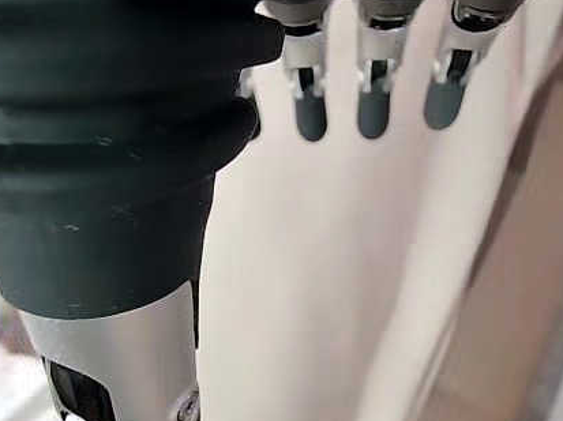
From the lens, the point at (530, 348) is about 367 millimetres away.
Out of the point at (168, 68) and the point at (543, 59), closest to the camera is the point at (168, 68).
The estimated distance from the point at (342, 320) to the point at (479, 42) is 207 millimetres.
